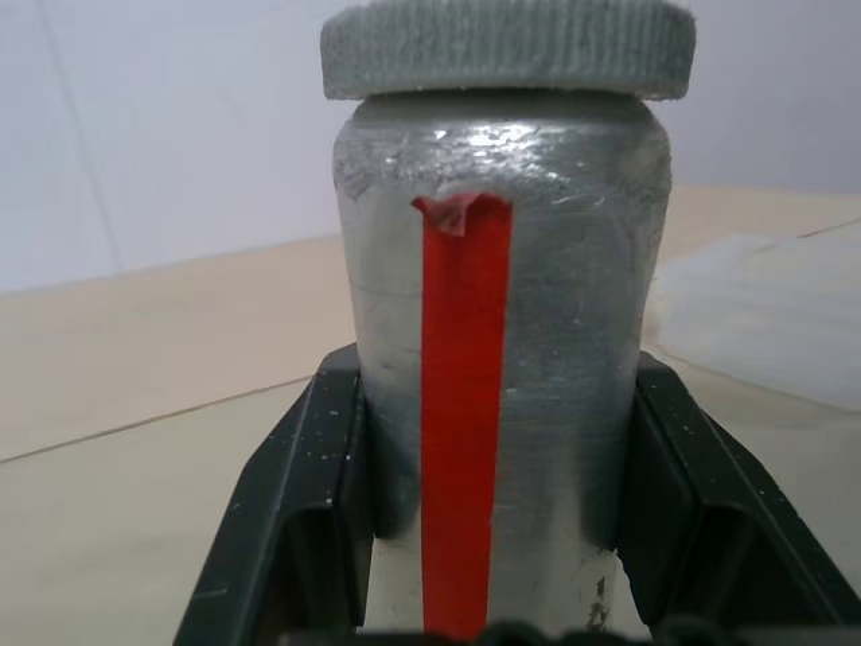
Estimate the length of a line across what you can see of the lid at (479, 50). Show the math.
Real size ≈ 4.4 cm
Endpoints: (320, 50), (693, 50)
Size in the image = 693 - 320 = 373 px
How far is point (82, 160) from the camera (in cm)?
51.9
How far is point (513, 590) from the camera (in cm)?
7.1
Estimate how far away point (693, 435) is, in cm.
6.5
